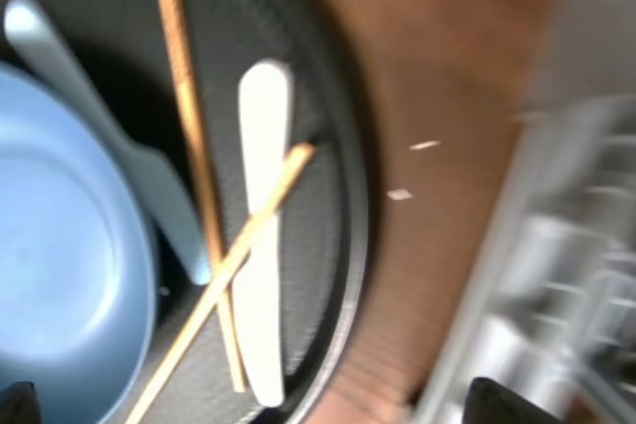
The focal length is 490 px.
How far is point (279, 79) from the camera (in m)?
0.22
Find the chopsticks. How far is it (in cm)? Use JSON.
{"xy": [203, 168], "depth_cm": 24.0}
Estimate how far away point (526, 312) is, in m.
0.22
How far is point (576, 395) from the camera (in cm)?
22.4
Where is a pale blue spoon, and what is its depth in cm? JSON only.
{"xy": [99, 123], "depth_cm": 24.6}
